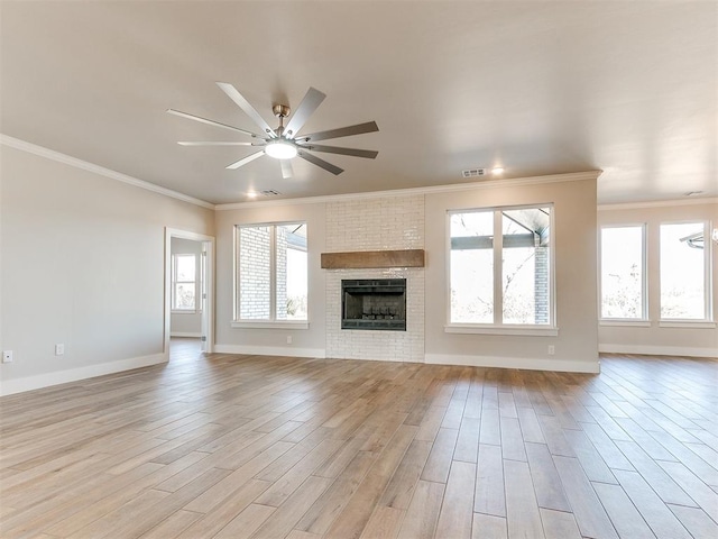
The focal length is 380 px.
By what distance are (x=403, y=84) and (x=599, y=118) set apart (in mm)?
1966

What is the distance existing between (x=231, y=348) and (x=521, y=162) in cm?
561

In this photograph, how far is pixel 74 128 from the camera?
379cm

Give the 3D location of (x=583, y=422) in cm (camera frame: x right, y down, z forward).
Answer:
(189, 129, 324)

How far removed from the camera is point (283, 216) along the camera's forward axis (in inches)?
269

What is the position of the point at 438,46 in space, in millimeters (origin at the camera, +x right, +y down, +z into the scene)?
(513, -1445, 2494)

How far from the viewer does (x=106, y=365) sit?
510 centimetres

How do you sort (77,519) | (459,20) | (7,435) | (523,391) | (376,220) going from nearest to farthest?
(77,519) < (459,20) < (7,435) < (523,391) < (376,220)

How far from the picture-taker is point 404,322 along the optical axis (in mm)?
6062

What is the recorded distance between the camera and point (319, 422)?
321 centimetres

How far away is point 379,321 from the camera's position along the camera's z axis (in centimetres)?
618

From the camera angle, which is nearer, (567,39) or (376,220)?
(567,39)

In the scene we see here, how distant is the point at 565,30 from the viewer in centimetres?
235

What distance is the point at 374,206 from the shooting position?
6.33 meters

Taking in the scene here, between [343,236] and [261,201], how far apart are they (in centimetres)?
170

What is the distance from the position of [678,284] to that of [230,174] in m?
7.70

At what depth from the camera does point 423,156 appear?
15.0ft

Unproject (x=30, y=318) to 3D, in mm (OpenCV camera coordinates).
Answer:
(-3617, 538, 4238)

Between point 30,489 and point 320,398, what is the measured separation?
2.32m

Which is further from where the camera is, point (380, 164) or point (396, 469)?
point (380, 164)

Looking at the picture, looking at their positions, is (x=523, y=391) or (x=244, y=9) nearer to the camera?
(x=244, y=9)

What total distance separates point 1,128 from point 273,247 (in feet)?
12.7

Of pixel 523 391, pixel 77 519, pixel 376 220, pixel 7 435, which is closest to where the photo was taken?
pixel 77 519
